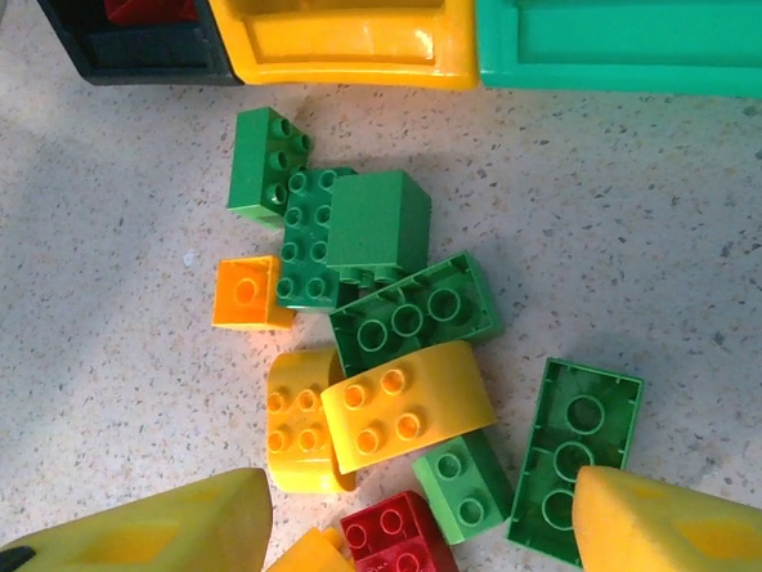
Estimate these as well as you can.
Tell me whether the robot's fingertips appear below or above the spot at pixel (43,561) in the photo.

The robot's fingertips appear above the spot at pixel (43,561) in the photo.

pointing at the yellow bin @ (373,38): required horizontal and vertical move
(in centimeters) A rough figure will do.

You'd go 2 cm to the left and 8 cm up.

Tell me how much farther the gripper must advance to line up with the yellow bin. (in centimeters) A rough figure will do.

It's 16 cm.

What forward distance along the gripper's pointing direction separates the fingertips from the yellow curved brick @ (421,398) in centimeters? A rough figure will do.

7 cm forward.

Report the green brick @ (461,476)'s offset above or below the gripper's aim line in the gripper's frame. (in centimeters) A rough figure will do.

For the arm to point straight at the green brick @ (461,476), its up/down shift in the gripper frame is 6 cm down.

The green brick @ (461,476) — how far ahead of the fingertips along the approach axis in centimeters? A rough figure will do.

Something like 6 cm.

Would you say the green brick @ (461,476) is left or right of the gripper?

Right for the green brick @ (461,476).

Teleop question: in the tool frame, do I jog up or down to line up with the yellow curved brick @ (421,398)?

To aim directly at the yellow curved brick @ (421,398), the end effector must shift, in its own frame, down.

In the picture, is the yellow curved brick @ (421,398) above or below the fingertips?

The yellow curved brick @ (421,398) appears above the fingertips in the picture.

